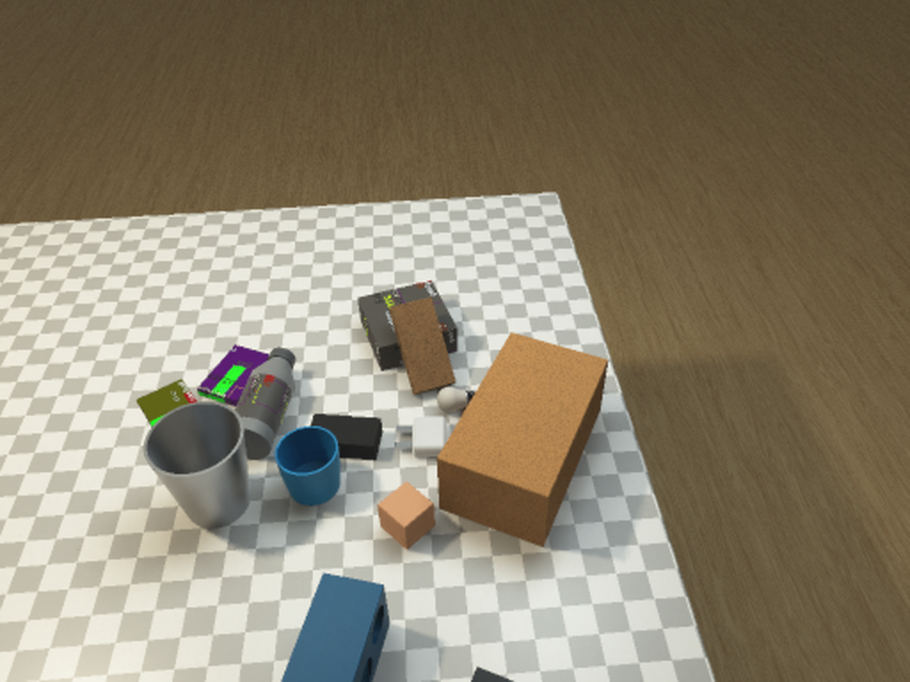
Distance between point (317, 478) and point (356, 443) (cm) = 7.0cm
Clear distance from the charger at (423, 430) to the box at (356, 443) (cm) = 1.4cm
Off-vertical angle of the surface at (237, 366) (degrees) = 90°
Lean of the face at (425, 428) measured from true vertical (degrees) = 90°
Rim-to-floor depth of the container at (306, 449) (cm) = 4.8cm
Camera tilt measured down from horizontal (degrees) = 43°
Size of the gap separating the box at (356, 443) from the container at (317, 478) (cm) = 0.6cm
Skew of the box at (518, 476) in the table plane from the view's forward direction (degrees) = 25°
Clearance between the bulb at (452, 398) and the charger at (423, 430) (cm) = 1.1cm
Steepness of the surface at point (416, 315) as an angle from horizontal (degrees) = 37°
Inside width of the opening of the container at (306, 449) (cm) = 5.6cm
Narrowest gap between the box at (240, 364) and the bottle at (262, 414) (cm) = 0.8cm
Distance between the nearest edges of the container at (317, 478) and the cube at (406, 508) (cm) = 5.6cm
